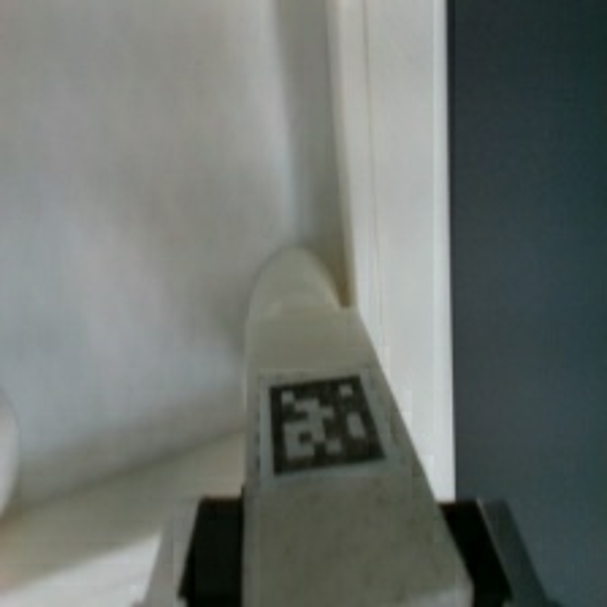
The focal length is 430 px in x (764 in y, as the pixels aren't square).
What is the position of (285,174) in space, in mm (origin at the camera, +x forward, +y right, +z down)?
(137, -7, -22)

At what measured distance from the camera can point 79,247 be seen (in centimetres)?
13.6

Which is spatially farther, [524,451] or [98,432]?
[524,451]

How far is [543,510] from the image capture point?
0.180m

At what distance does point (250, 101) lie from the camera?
0.131 m

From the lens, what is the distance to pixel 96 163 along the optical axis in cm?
13.1

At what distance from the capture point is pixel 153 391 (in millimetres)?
148

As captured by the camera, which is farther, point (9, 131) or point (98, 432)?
point (98, 432)

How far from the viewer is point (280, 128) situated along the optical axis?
0.134 metres

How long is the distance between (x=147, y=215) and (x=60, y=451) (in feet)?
0.193

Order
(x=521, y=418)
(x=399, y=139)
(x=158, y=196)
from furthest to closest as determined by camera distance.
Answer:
(x=521, y=418) → (x=158, y=196) → (x=399, y=139)

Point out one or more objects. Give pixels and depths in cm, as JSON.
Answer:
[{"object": "dark table", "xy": [529, 272], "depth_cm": 15.7}]

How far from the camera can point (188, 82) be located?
0.422 ft

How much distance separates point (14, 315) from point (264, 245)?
81 millimetres

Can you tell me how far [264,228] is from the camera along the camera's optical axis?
14.0 cm

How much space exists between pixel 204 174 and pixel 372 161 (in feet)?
0.177

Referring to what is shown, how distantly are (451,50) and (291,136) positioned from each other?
0.176 ft

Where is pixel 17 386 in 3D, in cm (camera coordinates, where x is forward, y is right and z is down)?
(14.4, -9.7, 1.6)
